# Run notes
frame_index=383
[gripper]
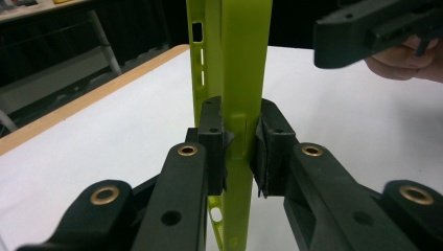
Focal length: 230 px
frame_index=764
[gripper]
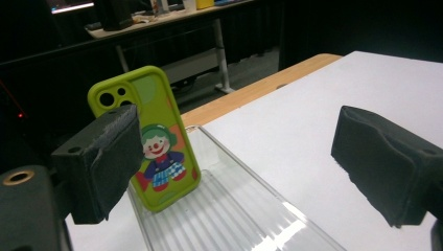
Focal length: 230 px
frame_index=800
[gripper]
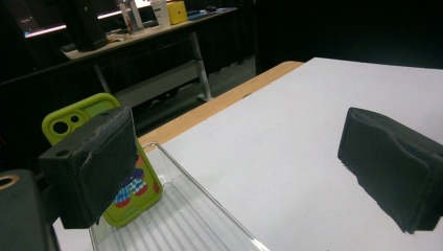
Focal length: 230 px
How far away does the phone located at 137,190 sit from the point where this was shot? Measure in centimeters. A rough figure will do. 28 centimetres
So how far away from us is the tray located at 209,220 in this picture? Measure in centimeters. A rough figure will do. 27 centimetres
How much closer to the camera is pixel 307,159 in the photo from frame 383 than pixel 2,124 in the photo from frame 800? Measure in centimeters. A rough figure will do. 132 centimetres
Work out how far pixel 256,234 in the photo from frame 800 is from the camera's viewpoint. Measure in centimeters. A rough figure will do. 24 centimetres
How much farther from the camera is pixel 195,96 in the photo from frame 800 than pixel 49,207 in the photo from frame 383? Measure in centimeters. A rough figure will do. 193 centimetres
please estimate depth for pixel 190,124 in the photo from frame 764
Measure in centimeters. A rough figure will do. 45 centimetres
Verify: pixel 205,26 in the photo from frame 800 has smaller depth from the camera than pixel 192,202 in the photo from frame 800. no
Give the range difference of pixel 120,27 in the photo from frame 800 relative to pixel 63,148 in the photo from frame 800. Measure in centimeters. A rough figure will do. 139 centimetres
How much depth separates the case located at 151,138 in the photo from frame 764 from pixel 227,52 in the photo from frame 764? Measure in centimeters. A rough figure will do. 212 centimetres
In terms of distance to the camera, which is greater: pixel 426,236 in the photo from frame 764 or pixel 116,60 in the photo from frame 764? pixel 116,60 in the photo from frame 764
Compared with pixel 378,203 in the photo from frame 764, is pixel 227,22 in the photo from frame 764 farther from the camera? yes
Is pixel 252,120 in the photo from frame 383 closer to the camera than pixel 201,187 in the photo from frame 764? yes
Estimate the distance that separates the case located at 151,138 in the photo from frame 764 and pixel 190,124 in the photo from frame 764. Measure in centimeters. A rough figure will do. 22 centimetres
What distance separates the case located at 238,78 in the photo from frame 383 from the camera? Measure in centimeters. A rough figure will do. 8 centimetres
